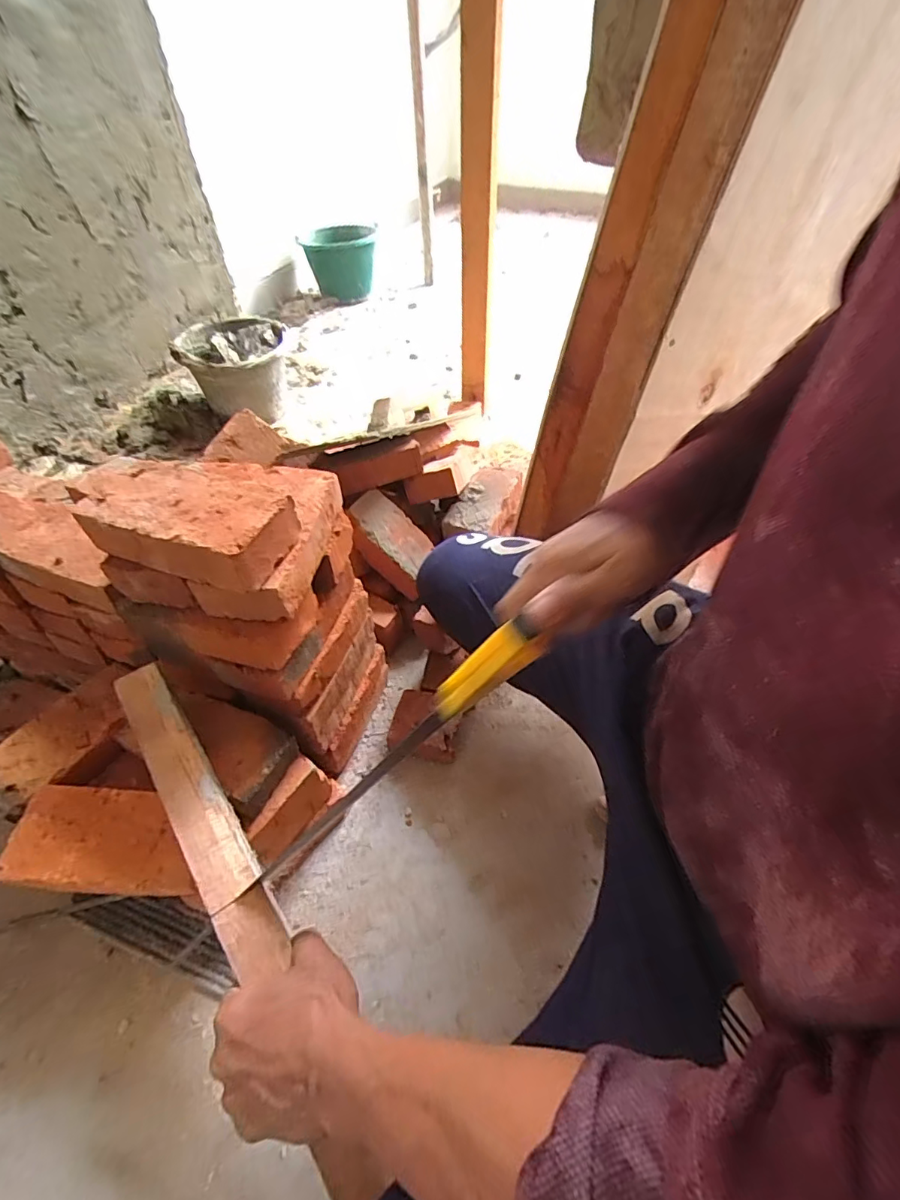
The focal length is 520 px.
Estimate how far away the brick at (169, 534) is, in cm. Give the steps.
Endpoints: (73, 513), (299, 530)
Actual size: about 18.7 cm
Size in the image = sqrt((299 - 73)^2 + (530 - 513)^2) = 227 px
Depth = focal length * actual size / size in the image = 520 * 18.7 / 227 = 42.8 cm
